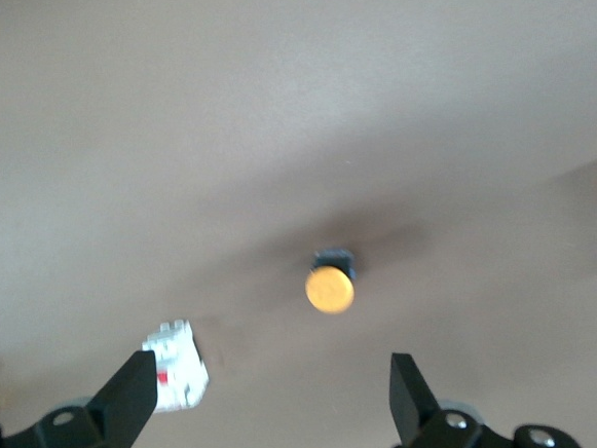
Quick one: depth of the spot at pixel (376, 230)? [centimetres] The camera sees the spot at pixel (376, 230) at a depth of 40.0 cm.
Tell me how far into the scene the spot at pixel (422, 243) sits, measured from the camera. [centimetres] Along the camera's viewing axis, the spot at pixel (422, 243) is 39.8 cm out.
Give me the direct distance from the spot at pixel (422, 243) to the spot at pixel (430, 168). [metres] The vector from the spot at pixel (422, 243) to the spot at pixel (430, 168) has a length of 0.075 m.
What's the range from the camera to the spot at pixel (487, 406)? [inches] The spot at pixel (487, 406) lies at roughly 17.1 in from the camera.
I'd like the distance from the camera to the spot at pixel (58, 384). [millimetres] Measured from the camera, the spot at pixel (58, 384) is 483 mm away.
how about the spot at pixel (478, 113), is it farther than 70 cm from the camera no
